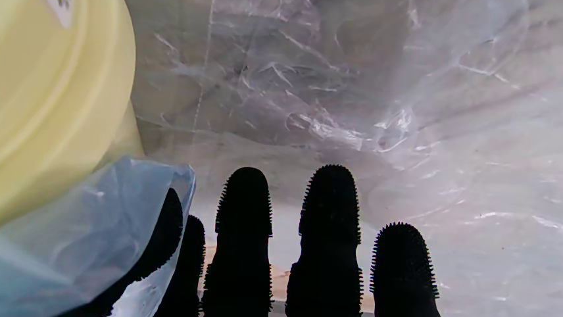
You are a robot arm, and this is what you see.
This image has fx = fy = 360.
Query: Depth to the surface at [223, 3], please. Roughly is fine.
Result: It's roughly 10 centimetres from the lens.
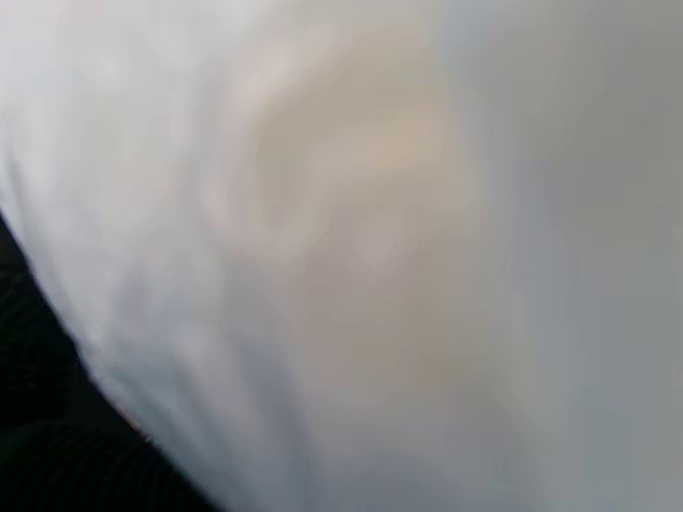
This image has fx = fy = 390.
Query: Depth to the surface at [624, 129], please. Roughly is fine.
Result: It's roughly 7 centimetres from the lens.
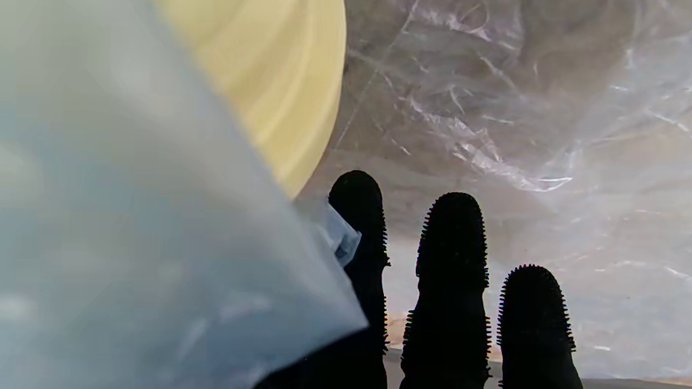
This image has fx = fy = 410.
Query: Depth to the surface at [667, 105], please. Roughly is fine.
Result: It's roughly 11 centimetres from the lens.
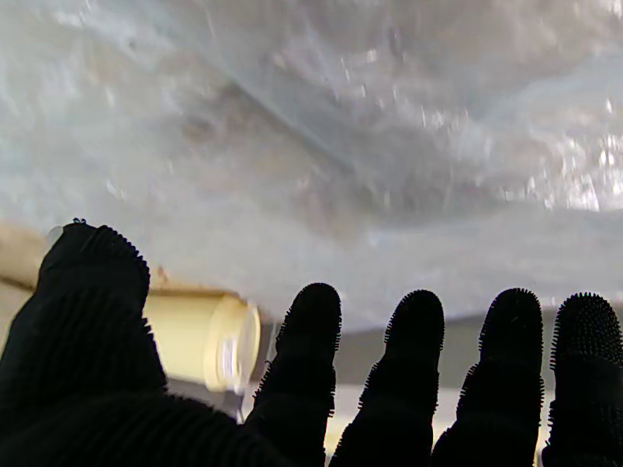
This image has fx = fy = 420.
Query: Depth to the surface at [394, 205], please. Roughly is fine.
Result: It's roughly 22 centimetres from the lens.
